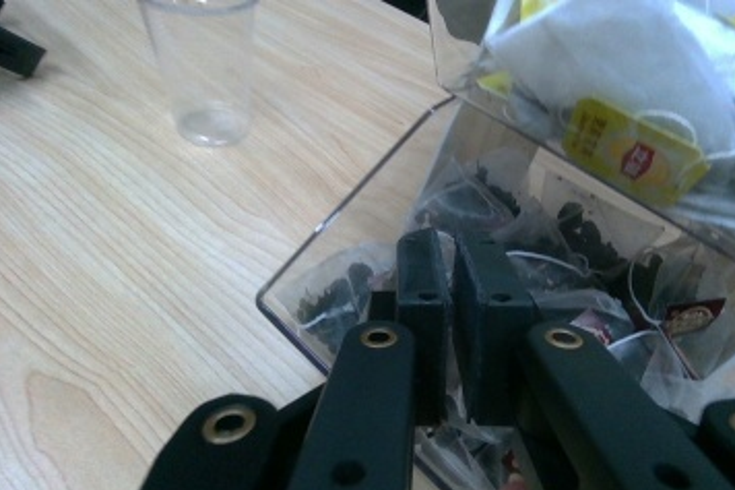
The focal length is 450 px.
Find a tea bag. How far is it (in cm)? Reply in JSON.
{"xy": [614, 52], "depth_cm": 9.2}
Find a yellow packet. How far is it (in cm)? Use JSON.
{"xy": [630, 151], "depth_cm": 10.9}
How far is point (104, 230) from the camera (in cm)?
24.2
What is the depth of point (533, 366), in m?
0.068
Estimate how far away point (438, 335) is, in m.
0.080
